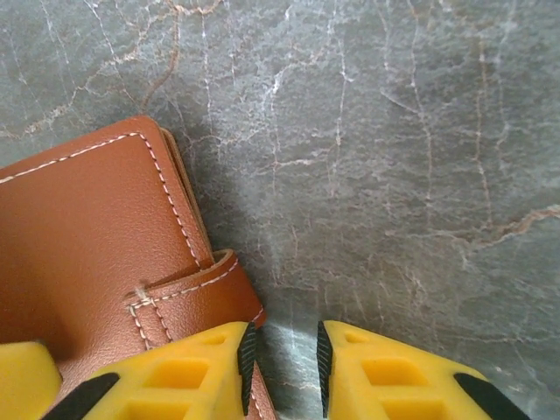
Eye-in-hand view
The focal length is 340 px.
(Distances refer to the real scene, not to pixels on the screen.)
Prompt: Tell me how far it is between pixel <453, 380> and pixel <262, 17>.
Response: 8.5 centimetres

Prompt: Judging from the image, how far is pixel <151, 153> from pixel <321, 316>?
Response: 6.1 centimetres

Prompt: Determine whether pixel <193, 57> is positioned farther from the camera than pixel <453, 380>. Write 1 for yes and 0 for no.
Response: 1

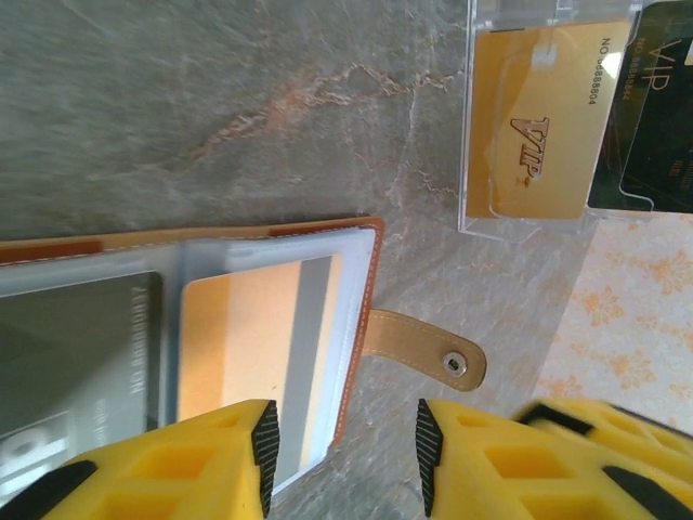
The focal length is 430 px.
Prompt: Tell me how far it is between pixel <478, 364> and pixel <327, 314>.
Response: 6.2 centimetres

Prompt: Judging from the image, how far is pixel <666, 48> from pixel <545, 216>?
Response: 8.0 centimetres

Prompt: Determine whether pixel <337, 386> is positioned farther from the camera than pixel <545, 216>. Write 1 for yes and 0 for no.
Response: 0

